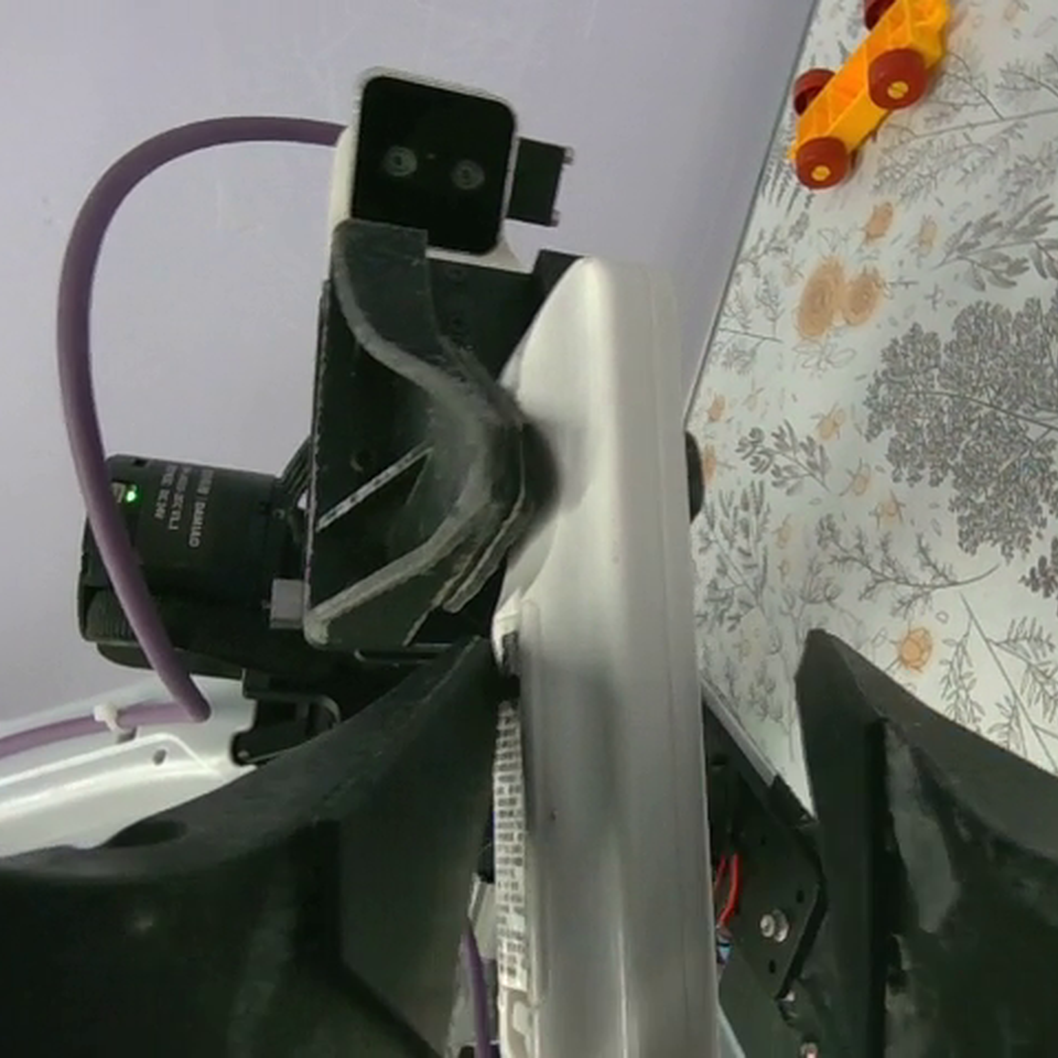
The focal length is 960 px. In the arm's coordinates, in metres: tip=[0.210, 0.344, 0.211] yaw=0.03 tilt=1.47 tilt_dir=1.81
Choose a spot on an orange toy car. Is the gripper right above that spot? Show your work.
Orange toy car: at (843, 100)
Where the gripper would land: (649, 656)
Gap right in the picture ≈ -0.135 m (measured in the arm's xy plane; from this camera angle, the point appears right of the landing spot)
Gap up in the picture ≈ 0.366 m
Picture right, in the arm's axes = (cos(yaw), sin(yaw)) = (cos(0.03), sin(0.03)) = (1.000, 0.030)
Picture up, in the arm's axes = (-sin(yaw), cos(yaw)) = (-0.030, 1.000)
Move = gap right × picture right + gap up × picture up = -0.135 × (1.000, 0.030) + 0.366 × (-0.030, 1.000) = (-0.146, 0.362) m
Target = tip + move = (0.210, 0.344) + (-0.146, 0.362) = (0.064, 0.706) m
Length of the move = √((-0.146)² + 0.362²) = 0.390 m
Lined up (within 0.02 m)? 0.390 ≥ 0.02, so no
